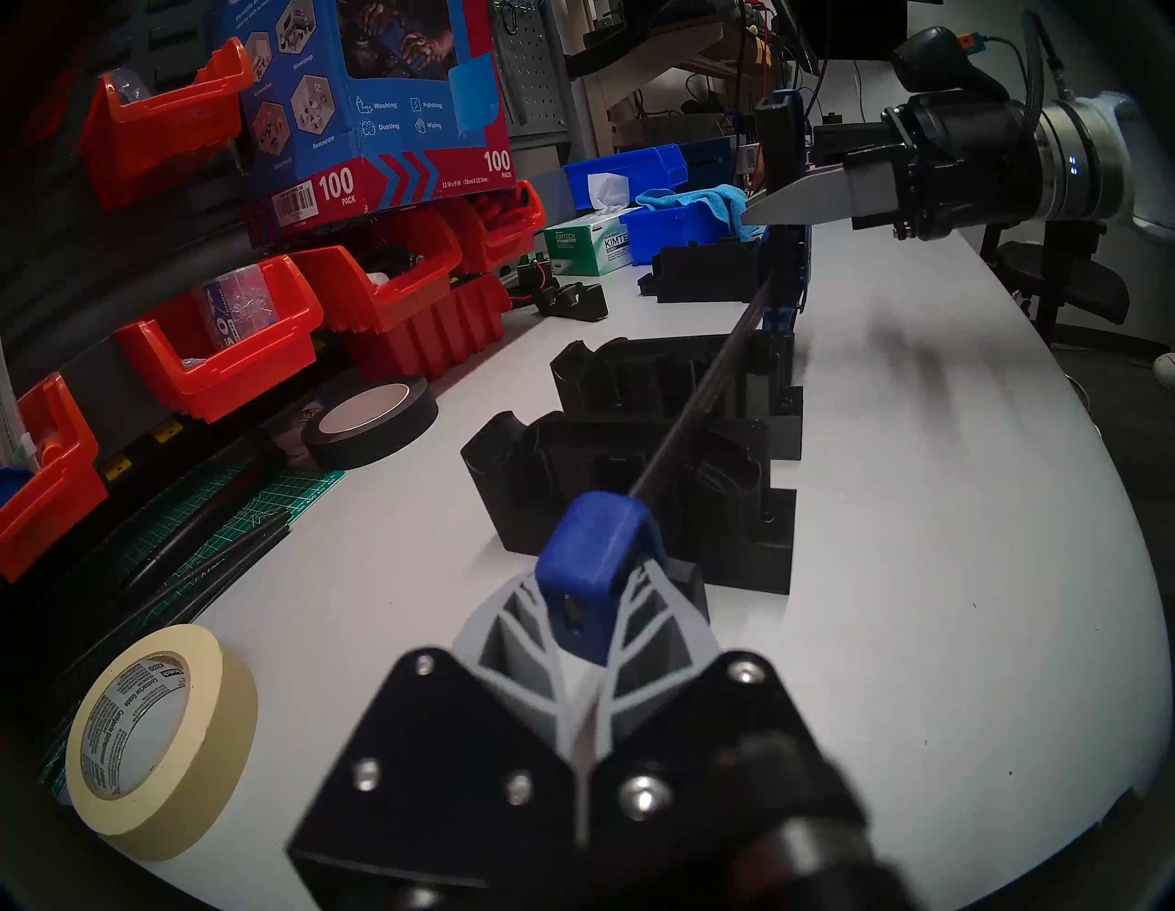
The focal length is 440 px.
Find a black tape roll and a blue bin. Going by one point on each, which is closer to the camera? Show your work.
Black tape roll: at (385, 415), depth ≈ 33.0 cm
Blue bin: at (654, 229), depth ≈ 60.7 cm
Compare the depths: 33.0 < 60.7
Answer: black tape roll
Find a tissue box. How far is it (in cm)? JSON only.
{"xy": [589, 244], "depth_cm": 63.6}
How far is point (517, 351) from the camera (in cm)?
45.6
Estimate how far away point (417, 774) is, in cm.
5.5
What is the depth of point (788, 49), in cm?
112.6
